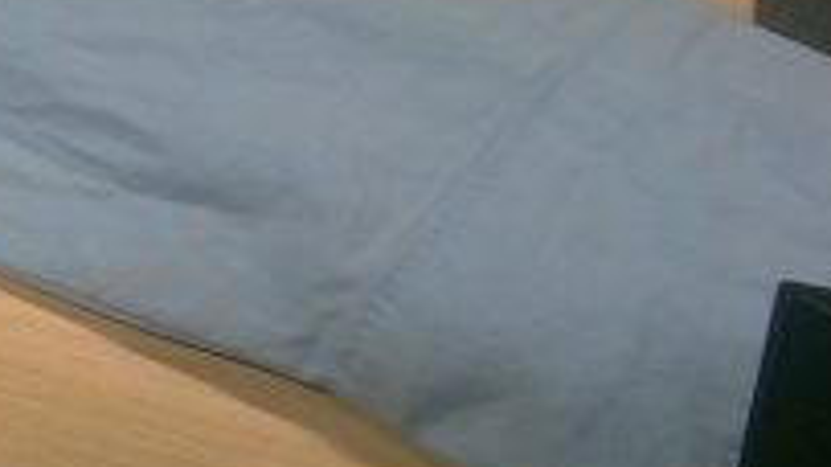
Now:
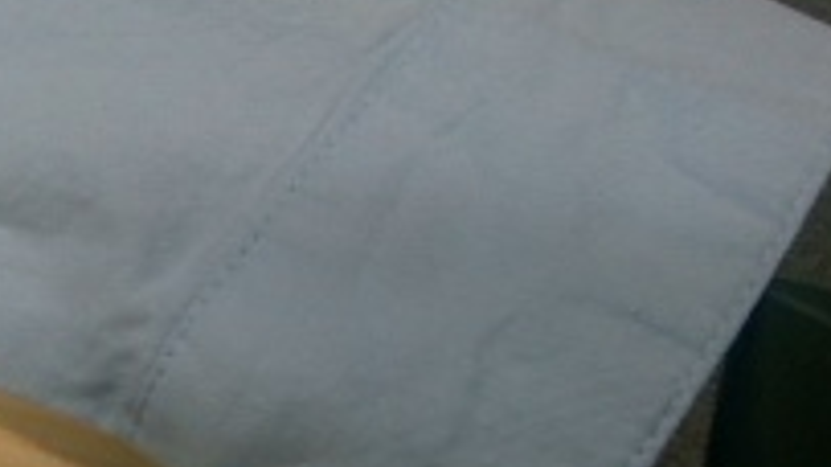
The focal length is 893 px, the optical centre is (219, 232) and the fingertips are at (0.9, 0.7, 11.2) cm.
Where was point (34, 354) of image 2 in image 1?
[243, 313]
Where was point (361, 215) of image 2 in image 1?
[536, 208]
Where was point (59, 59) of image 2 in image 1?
[258, 73]
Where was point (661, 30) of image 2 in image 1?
[764, 82]
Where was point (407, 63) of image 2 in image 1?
[563, 94]
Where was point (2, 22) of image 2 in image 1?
[201, 40]
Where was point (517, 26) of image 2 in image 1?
[651, 72]
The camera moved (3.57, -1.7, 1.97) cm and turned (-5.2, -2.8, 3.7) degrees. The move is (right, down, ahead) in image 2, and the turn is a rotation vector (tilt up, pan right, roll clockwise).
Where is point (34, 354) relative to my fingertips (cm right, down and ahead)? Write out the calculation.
In image 1: (243, 313)
Lens distortion: small
Without the rotation = (243, 313) rotated by (5.2, 2.8, -3.7) degrees = (289, 229)
Disparity in x = 289 − 34 = 255 px
Pixels from centre = 289 − 219 = 70 px
Depth = (focal length × move right − pixels from centre × move ahead) ÷ disparity = (893 × 3.57 − 70 × 1.97) ÷ 255 = (3188.01 − 137.9) ÷ 255 = 3050.11 ÷ 255 = 12.0 cm
Right of the camera = (x − centre x) × depth ÷ focal length = (34 − 219) × 12.0 ÷ 893 = -2.5 cm
Down from the camera = (y − centre y) × depth ÷ focal length = (354 − 232) × 12.0 ÷ 893 = 1.6 cm
Offset = (right, down, depth) − fingertips = (-2.5, 1.6, 12.0) − (0.9, 0.7, 11.2) = (-3.4, 0.9, 0.8) cm
Between the fingers? maybe
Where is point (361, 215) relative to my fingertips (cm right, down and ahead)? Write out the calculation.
In image 1: (536, 208)
Lens distortion: small
Without the rotation = (536, 208) rotated by (5.2, 2.8, -3.7) degrees = (584, 103)
Disparity in x = 584 − 361 = 223 px
Pixels from centre = 584 − 219 = 365 px
Depth = (focal length × move right − pixels from centre × move ahead) ÷ disparity = (893 × 3.57 − 365 × 1.97) ÷ 223 = (3188.01 − 719.05) ÷ 223 = 2468.96 ÷ 223 = 11.1 cm
Right of the camera = (x − centre x) × depth ÷ focal length = (361 − 219) × 11.1 ÷ 893 = 1.8 cm
Down from the camera = (y − centre y) × depth ÷ focal length = (215 − 232) × 11.1 ÷ 893 = -0.2 cm
Offset = (right, down, depth) − fingertips = (1.8, -0.2, 11.1) − (0.9, 0.7, 11.2) = (0.9, -0.9, -0.1) cm
Between the fingers? yes
